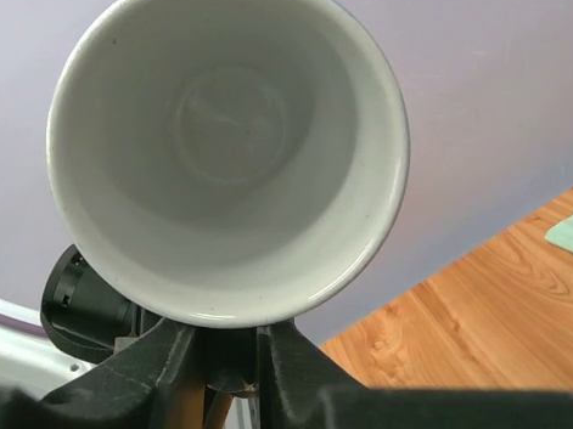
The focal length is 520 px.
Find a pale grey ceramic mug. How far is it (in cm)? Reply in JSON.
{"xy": [226, 125], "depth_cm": 13.9}
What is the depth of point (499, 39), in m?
0.66
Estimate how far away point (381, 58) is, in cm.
10.0
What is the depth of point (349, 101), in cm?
11.4
